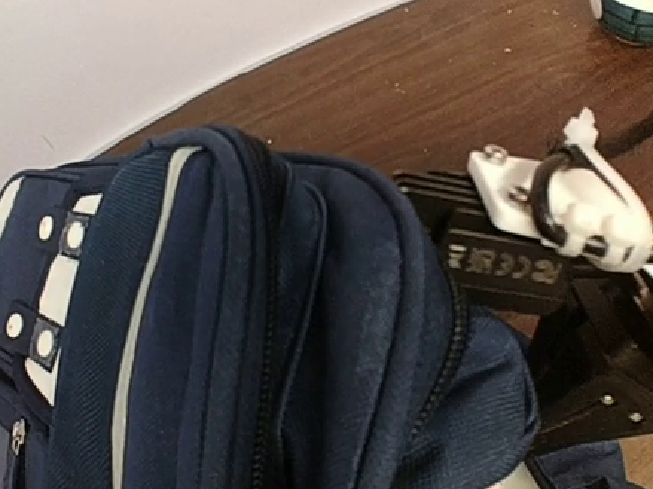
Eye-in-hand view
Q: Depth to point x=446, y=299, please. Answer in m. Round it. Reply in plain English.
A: I'd say 0.08 meters.
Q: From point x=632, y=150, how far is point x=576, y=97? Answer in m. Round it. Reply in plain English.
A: Approximately 0.08 meters.
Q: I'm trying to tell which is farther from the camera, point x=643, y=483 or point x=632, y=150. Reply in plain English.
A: Point x=632, y=150, by depth.
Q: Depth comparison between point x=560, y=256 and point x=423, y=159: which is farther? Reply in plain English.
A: I think point x=423, y=159.
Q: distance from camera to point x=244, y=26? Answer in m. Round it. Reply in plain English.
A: It's about 0.56 meters away.
